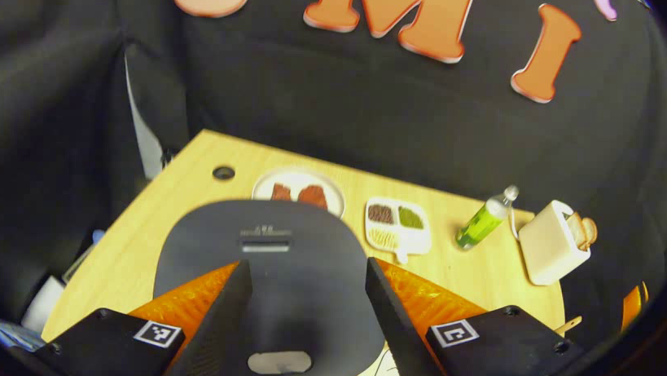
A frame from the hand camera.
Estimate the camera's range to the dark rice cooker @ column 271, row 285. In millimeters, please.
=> 225 millimeters.
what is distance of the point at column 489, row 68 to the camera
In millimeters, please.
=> 440 millimeters.
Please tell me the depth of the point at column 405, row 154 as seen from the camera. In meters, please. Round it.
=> 0.65 meters.
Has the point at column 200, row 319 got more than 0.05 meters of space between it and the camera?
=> Yes.
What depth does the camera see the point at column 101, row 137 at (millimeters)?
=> 628 millimeters.
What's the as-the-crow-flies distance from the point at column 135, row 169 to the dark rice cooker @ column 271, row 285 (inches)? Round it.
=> 42 inches.
